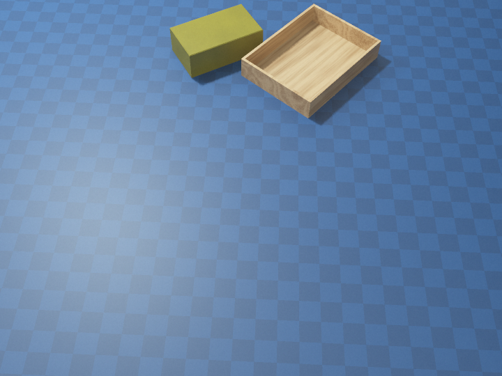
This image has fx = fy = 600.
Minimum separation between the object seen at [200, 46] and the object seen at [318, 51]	7 mm
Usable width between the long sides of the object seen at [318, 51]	91 mm
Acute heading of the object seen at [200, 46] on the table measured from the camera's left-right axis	29 degrees
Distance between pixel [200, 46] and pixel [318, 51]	141 mm
